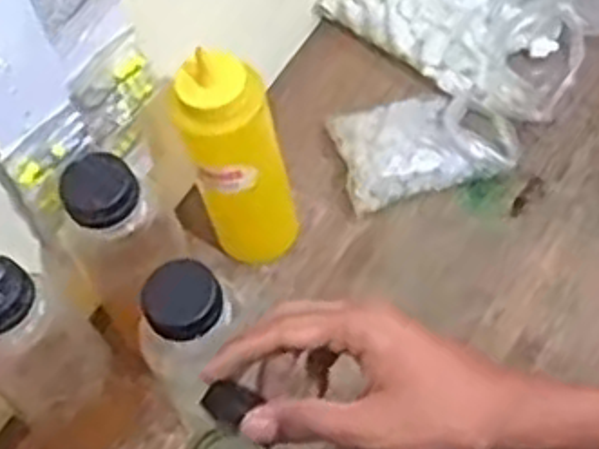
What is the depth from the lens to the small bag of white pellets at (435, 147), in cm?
78.5
